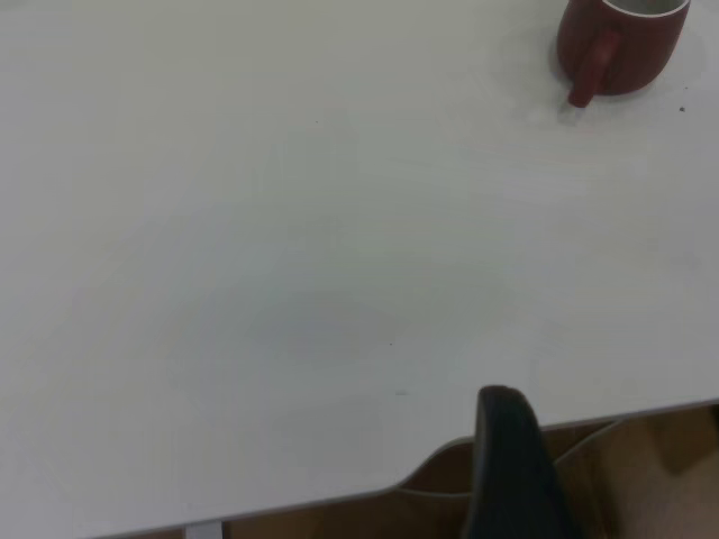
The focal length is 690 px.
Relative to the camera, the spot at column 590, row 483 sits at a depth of 1.257 m.
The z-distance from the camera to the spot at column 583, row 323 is 0.489 m.
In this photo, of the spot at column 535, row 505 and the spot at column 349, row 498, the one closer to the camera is the spot at column 535, row 505.
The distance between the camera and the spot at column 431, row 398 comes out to 0.468 m.
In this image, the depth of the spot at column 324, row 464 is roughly 0.451 m.
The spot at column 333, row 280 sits 0.506 m from the camera.
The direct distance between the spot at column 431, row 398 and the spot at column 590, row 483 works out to 0.914 m.
